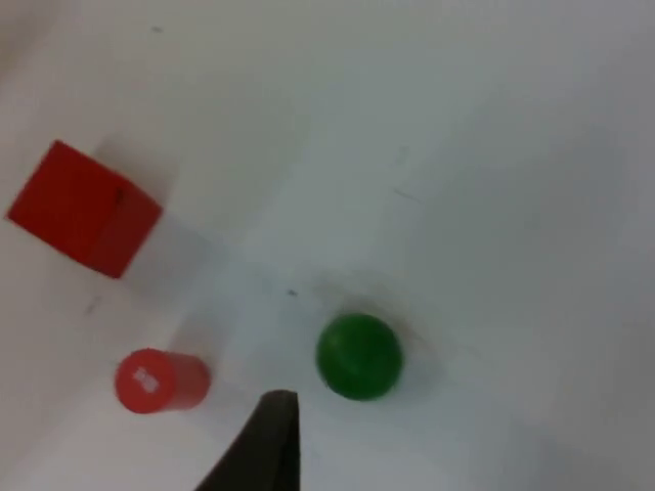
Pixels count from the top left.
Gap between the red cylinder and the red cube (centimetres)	6
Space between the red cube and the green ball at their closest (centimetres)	12
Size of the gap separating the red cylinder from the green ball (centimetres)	6
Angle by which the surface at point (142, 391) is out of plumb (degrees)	86
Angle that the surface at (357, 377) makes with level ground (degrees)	38
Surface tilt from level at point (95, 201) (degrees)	3
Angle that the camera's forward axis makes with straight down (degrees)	16
